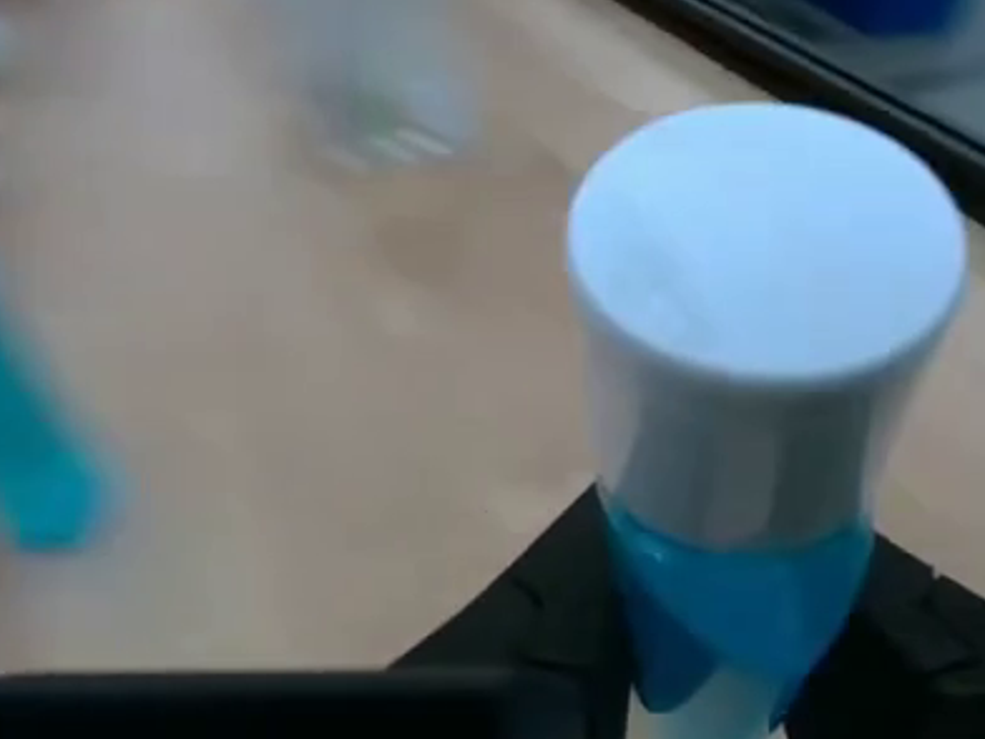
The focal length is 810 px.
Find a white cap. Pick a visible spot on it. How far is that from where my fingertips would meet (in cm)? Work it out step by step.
Where the fingertips would meet: pixel (690, 504), depth ≈ 10.9 cm
White cap: pixel (767, 232), depth ≈ 4.9 cm
Forward = object depth - fingertip depth = 4.9 - 10.9 = -6.0 cm
Right of the fingertips ≈ -0.1 cm
Down from the fingertips ≈ -2.6 cm
Straight-line distance = √(forward² + right² + down²) = √((-6.0)² + (-0.1)² + (-2.6)²) = 6.5 cm
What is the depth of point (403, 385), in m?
0.225
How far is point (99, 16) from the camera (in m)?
0.425
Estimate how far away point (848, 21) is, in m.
2.776
